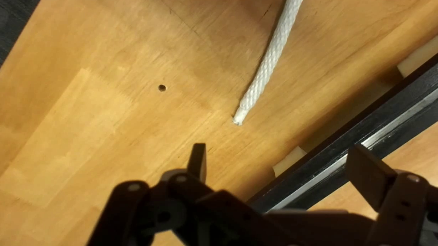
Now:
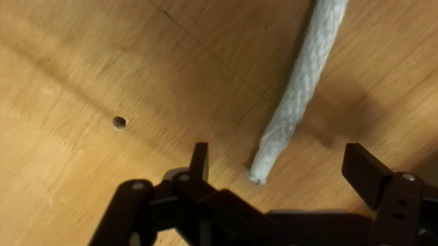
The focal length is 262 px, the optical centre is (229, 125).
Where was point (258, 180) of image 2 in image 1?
[237, 123]
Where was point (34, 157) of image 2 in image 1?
[107, 105]
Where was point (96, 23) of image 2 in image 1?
[155, 33]
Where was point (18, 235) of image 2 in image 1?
[90, 152]
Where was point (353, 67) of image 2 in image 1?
[290, 66]
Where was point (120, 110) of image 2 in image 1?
[163, 81]
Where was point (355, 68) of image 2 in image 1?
[291, 67]
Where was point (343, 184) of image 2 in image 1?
[282, 127]
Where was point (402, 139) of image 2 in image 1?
[313, 104]
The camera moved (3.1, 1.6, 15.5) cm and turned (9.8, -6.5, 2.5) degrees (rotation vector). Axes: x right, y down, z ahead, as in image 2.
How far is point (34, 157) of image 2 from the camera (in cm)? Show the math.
In image 1: (107, 105)
Lens distortion: small
With the camera's turn undone = (107, 105) rotated by (-9.8, 6.5, -2.5) degrees = (141, 154)
Shift in x = 141 - 34 = 107 px
Pixels from centre = 141 - 229 = -88 px
Depth = (focal length * move right - pixels from centre * move ahead) / shift = (262 * 3.1 - (-88) * 15.5) / 107 = (812.2 - (-1364)) / 107 = 2176.2 / 107 = 20.3 cm
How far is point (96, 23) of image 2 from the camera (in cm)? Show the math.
In image 1: (155, 33)
Lens distortion: small
With the camera's turn undone = (155, 33) rotated by (-9.8, 6.5, -2.5) degrees = (186, 85)
Shift in x = 186 - 96 = 90 px
Pixels from centre = 186 - 229 = -43 px
Depth = (focal length * move right - pixels from centre * move ahead) / shift = (262 * 3.1 - (-43) * 15.5) / 90 = (812.2 - (-666.5)) / 90 = 1478.7 / 90 = 16.4 cm
